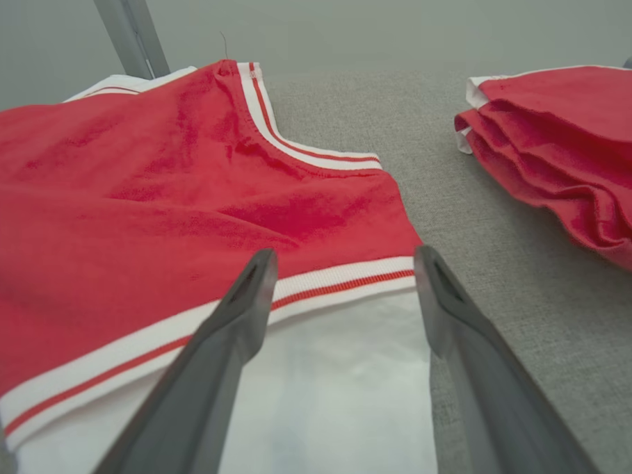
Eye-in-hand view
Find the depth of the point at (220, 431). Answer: 3 in.
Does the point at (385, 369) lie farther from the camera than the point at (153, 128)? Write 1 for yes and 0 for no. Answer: 0
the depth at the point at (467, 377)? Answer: 3 in.
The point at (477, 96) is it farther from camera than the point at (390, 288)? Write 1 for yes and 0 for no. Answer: 1
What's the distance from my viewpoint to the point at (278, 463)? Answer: 4 in.
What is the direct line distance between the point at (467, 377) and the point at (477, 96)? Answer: 7 in.
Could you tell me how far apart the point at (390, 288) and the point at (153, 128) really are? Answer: 7 in.
